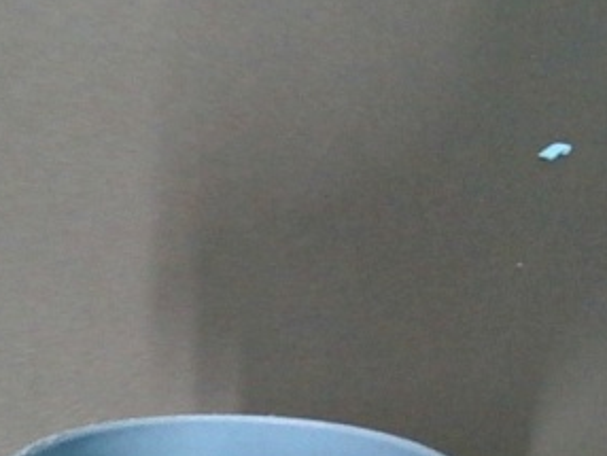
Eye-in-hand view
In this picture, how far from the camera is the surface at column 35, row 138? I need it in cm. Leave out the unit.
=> 20.1
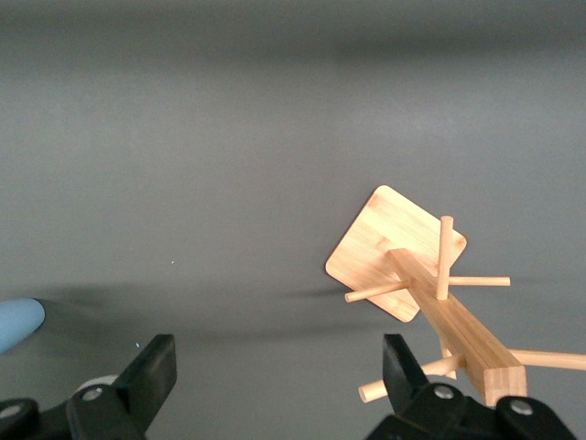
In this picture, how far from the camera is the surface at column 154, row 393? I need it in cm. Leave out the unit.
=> 13.0
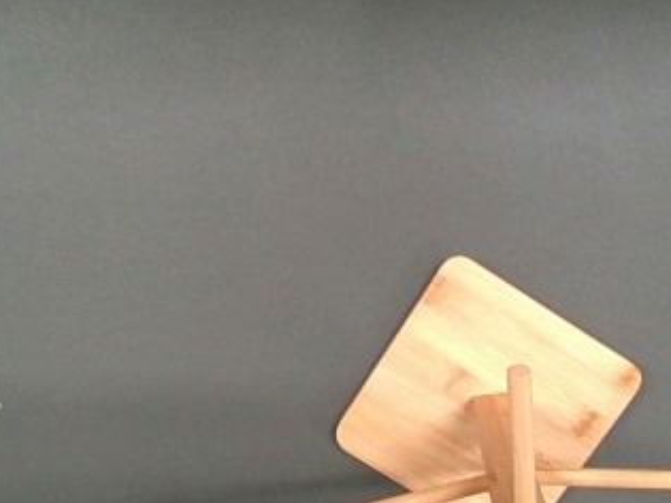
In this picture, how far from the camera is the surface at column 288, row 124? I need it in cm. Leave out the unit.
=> 56.7
